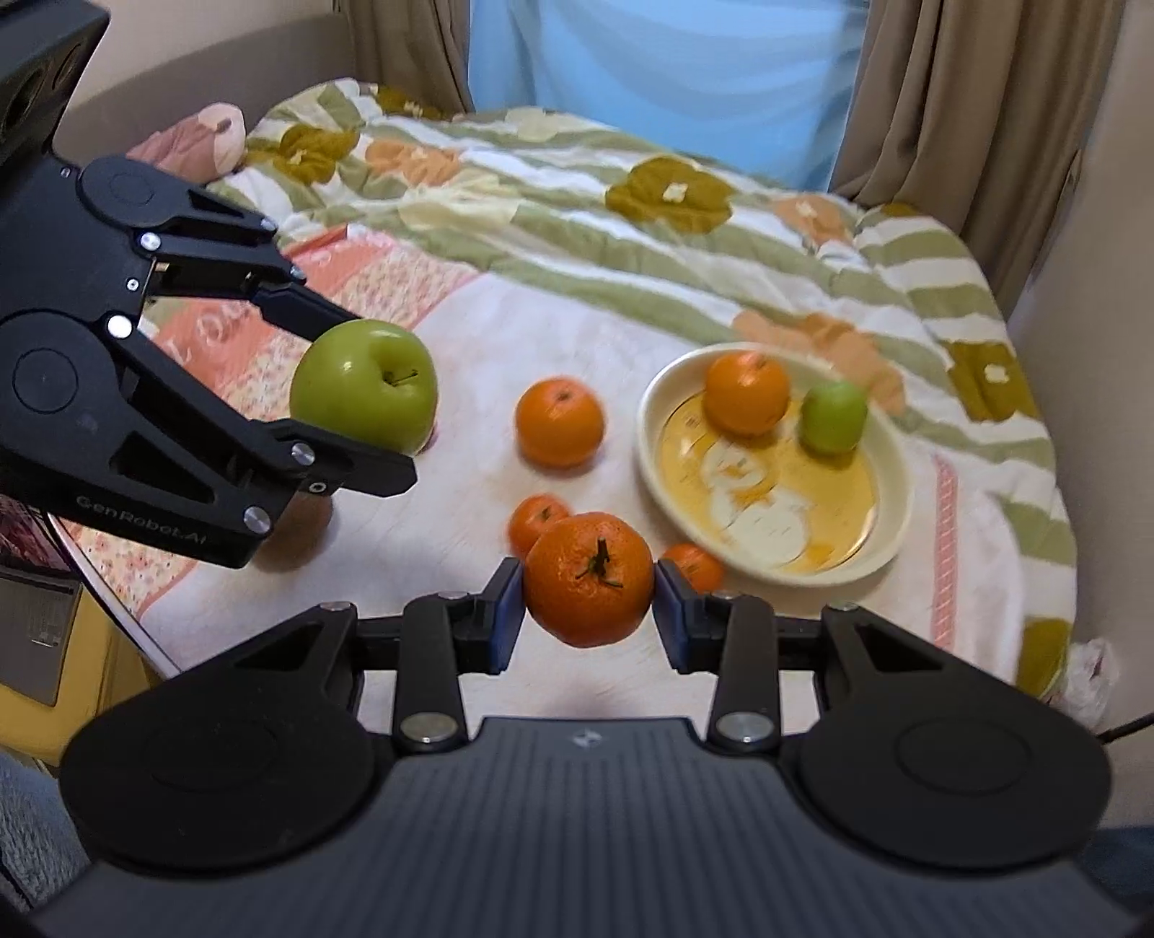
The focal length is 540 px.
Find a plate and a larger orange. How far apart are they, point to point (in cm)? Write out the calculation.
Plate: pixel (891, 520), depth ≈ 31.0 cm
Larger orange: pixel (560, 423), depth ≈ 32.2 cm
Offset across the image ≈ 22.5 cm
Depth offset = 32.2 - 31.0 = 1.2 cm
Distance = sqrt(offset across the image^2 + depth offset^2) = sqrt(22.5^2 + 1.2^2) = 22.5 cm
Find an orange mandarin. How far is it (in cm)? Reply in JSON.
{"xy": [588, 578], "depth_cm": 12.6}
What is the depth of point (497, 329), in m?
0.431
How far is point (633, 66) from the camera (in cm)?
124.3
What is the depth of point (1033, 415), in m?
0.639
